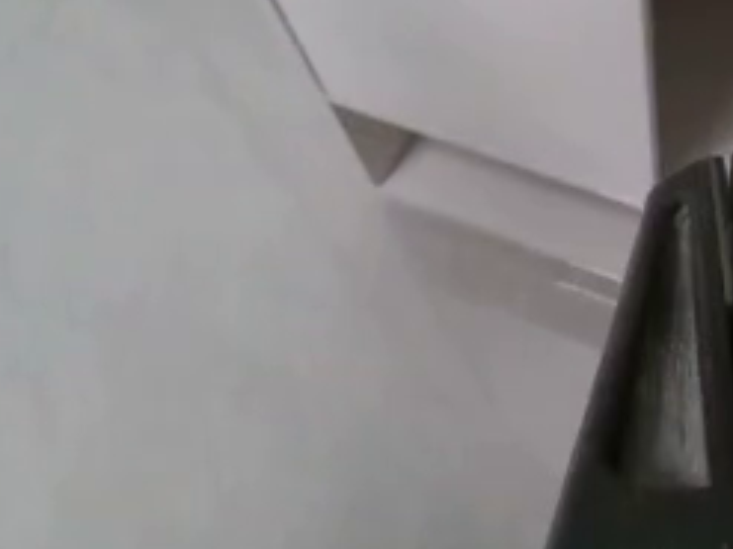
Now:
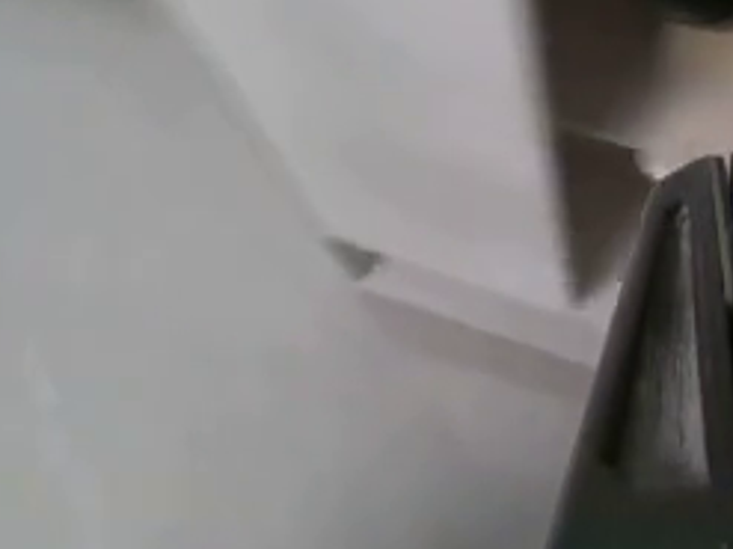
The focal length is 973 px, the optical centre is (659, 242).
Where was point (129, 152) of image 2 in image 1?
[123, 40]
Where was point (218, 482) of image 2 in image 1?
[177, 419]
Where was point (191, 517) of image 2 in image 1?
[140, 462]
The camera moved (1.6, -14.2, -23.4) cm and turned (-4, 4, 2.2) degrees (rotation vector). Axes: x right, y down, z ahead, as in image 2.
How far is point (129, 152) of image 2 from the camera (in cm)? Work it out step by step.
Match in image 1: (123, 40)
Lens distortion: small
With the camera's turn undone = (123, 40) rotated by (4, -4, -2.2) degrees = (11, -19)
Shift in y = -19 − 152 = -171 px
Pixels from centre = -19 − 242 = -261 px
Depth = (focal length × move down − pixels from centre × move ahead) / shift = (973 × (-14.2) − (-261) × (-23.4)) / (-171) = (-13816.6 − 6107.4) / (-171) = -19924 / (-171) = 116.5 cm
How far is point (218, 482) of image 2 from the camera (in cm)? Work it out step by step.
Match in image 1: (177, 419)
Lens distortion: small
With the camera's turn undone = (177, 419) rotated by (4, -4, -2.2) degrees = (101, 375)
Shift in x = 101 − 218 = -117 px
Pixels from centre = 101 − 659 = -558 px
Depth = (focal length × move right − pixels from centre × move ahead) / shift = (973 × 1.6 − (-558) × (-23.4)) / (-117) = (1556.8 − 13057.2) / (-117) = -11500.4 / (-117) = 98.3 cm
